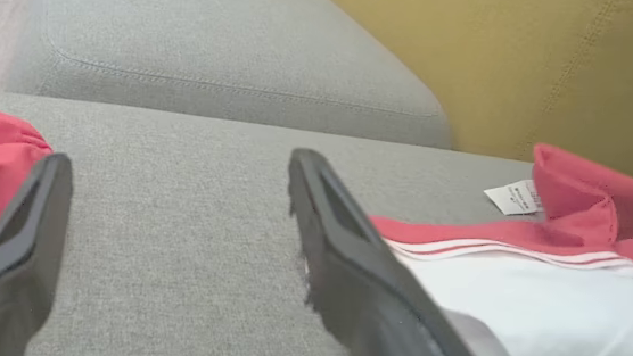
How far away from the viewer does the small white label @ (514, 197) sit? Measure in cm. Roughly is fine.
Approximately 50 cm.

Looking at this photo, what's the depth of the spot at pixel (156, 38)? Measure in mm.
Approximately 613 mm.

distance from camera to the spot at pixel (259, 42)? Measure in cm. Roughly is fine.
Approximately 69 cm.

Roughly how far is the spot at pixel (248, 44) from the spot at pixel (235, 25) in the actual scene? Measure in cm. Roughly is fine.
Approximately 4 cm.

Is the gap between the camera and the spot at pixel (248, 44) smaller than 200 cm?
Yep.

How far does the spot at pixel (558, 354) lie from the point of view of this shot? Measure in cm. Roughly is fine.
Approximately 26 cm.

